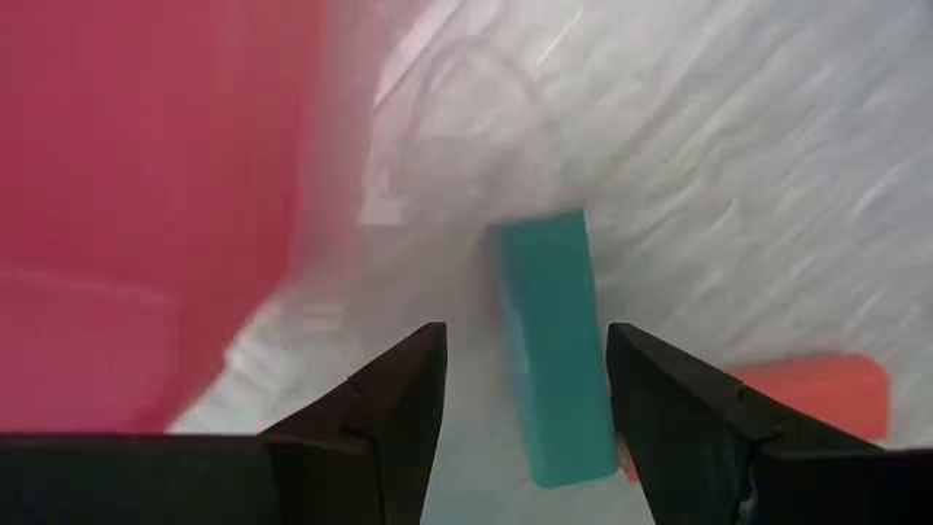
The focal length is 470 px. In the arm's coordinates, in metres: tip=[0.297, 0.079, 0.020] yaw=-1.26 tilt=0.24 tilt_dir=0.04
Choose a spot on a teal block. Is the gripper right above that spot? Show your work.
Teal block: pixel (554, 343)
Where the gripper would land: (503, 328)
Gap right in the image ≈ 0.014 m
Gap up in the image ≈ -0.003 m
Image right, in the arm's axes = (cos(yaw), sin(yaw)) = (cos(-1.26), sin(-1.26)) = (0.306, -0.952)
Image up, in the arm's axes = (-sin(yaw), cos(yaw)) = (0.952, 0.306)
Move = gap right × image right + gap up × image up = 0.014 × (0.306, -0.952) + (-0.003) × (0.952, 0.306) = (0.001, -0.014) m
Goal = tip + move = (0.297, 0.079) + (0.001, -0.014) = (0.298, 0.065) m
Distance to move = √(0.001² + (-0.014)²) = 0.014 m
Lined up (within 0.02 m)? 0.014 < 0.02, so yes
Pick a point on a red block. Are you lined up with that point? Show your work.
Red block: pixel (817, 394)
Where the gripper would land: (503, 328)
Gap right in the image ≈ 0.088 m
Gap up in the image ≈ -0.020 m
Image right, in the arm's axes = (cos(yaw), sin(yaw)) = (cos(-1.26), sin(-1.26)) = (0.306, -0.952)
Image up, in the arm's axes = (-sin(yaw), cos(yaw)) = (0.952, 0.306)
Move = gap right × image right + gap up × image up = 0.088 × (0.306, -0.952) + (-0.020) × (0.952, 0.306) = (0.008, -0.090) m
Goal = tip + move = (0.297, 0.079) + (0.008, -0.090) = (0.305, -0.011) m
Distance to move = √(0.008² + (-0.090)²) = 0.090 m
Lined up (within 0.02 m)? 0.090 ≥ 0.02, so no
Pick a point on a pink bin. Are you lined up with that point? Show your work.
Pink bin: pixel (146, 190)
Where the gripper would land: (503, 328)
Gap right in the image ≈ -0.094 m
Gap up in the image ≈ 0.038 m
Image right, in the arm's axes = (cos(yaw), sin(yaw)) = (cos(-1.26), sin(-1.26)) = (0.306, -0.952)
Image up, in the arm's axes = (-sin(yaw), cos(yaw)) = (0.952, 0.306)
Move = gap right × image right + gap up × image up = -0.094 × (0.306, -0.952) + 0.038 × (0.952, 0.306) = (0.007, 0.101) m
Goal = tip + move = (0.297, 0.079) + (0.007, 0.101) = (0.304, 0.180) m
Distance to move = √(0.007² + 0.101²) = 0.101 m
Lined up (within 0.02 m)? 0.101 ≥ 0.02, so no
